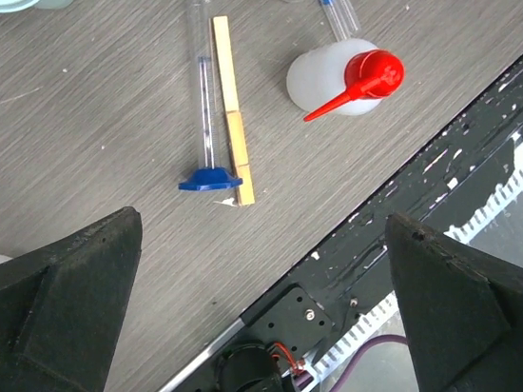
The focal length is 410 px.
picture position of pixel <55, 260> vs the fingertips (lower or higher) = lower
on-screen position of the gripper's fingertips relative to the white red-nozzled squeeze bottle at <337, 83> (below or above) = below
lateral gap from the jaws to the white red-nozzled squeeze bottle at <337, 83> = 0.053 m right
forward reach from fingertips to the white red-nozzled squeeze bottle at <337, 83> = 0.159 m
